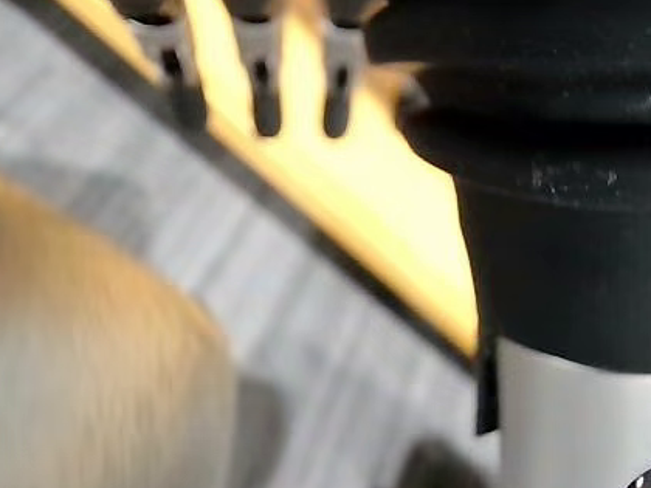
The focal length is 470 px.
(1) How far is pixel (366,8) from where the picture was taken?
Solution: ~110 millimetres
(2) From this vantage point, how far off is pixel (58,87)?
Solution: ~545 millimetres
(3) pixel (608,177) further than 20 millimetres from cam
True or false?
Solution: True
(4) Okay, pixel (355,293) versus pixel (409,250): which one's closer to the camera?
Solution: Pixel (409,250)
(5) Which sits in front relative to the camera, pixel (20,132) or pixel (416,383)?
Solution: Pixel (20,132)
